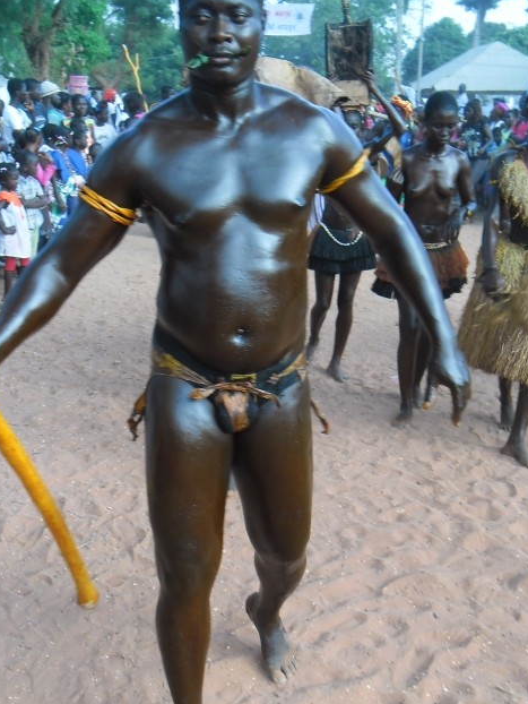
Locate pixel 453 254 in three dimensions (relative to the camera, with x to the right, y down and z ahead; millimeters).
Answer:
(1298, -666, 5582)

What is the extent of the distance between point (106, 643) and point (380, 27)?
6083cm

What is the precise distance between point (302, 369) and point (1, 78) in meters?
18.5

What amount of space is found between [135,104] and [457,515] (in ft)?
34.1

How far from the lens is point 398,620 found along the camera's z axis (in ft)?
10.5

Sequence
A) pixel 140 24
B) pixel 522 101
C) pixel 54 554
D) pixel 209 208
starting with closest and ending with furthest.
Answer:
pixel 209 208, pixel 54 554, pixel 522 101, pixel 140 24

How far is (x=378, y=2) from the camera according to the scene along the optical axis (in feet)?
198

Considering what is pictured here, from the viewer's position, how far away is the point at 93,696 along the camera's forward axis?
108 inches

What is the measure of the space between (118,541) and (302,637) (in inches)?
42.7

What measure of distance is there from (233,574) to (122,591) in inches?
19.4

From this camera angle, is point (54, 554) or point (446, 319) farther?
point (54, 554)

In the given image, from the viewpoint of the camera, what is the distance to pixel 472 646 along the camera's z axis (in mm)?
3058

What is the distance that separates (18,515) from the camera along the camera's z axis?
391cm

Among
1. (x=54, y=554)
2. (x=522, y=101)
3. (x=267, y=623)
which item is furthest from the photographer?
(x=522, y=101)

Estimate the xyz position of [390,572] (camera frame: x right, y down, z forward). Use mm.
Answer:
(563, 978, 3552)

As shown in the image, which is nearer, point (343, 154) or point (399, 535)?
point (343, 154)

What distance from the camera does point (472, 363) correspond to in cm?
499

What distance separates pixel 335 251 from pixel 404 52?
55.7 meters

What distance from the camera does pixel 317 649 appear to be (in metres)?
2.99

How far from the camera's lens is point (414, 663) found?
9.66 feet

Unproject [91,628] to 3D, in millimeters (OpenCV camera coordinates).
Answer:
(-679, 1085, 3088)

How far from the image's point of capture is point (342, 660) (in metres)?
2.94

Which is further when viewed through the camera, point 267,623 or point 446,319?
point 267,623
